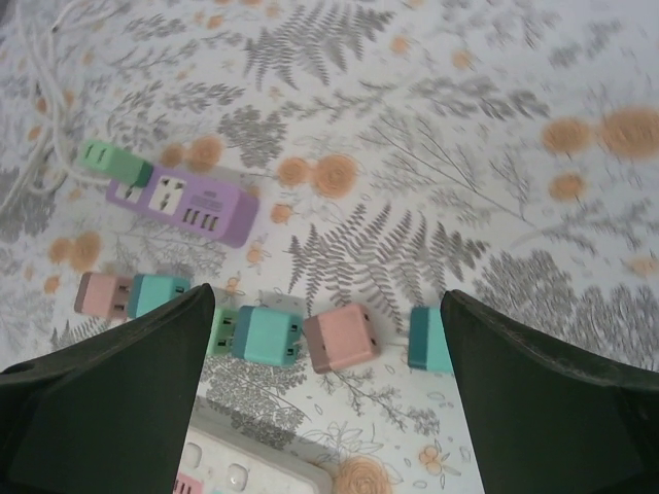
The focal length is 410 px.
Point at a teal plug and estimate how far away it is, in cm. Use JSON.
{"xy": [104, 159], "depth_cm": 34.4}
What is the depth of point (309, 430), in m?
0.301
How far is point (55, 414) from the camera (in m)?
0.064
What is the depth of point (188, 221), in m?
0.352
